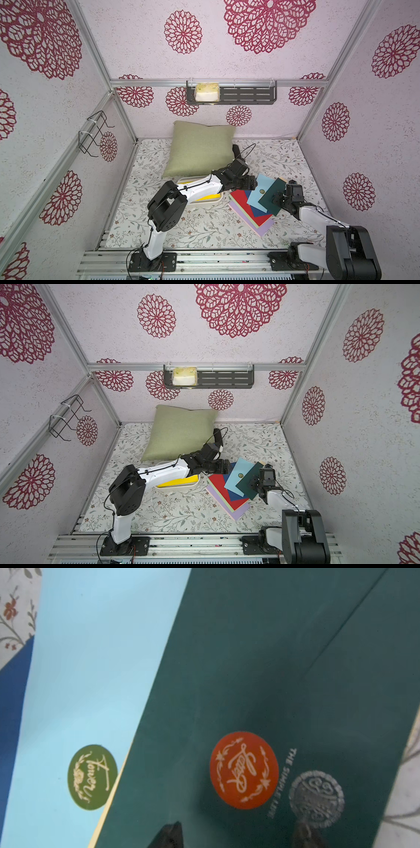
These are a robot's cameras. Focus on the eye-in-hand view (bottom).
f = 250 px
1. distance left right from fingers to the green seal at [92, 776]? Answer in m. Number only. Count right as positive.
-0.079
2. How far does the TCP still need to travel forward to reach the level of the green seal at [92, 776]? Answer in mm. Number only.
39
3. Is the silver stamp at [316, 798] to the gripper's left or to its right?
right
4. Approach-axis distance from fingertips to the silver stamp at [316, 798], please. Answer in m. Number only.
0.011
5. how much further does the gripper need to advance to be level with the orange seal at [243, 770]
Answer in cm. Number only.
2.3
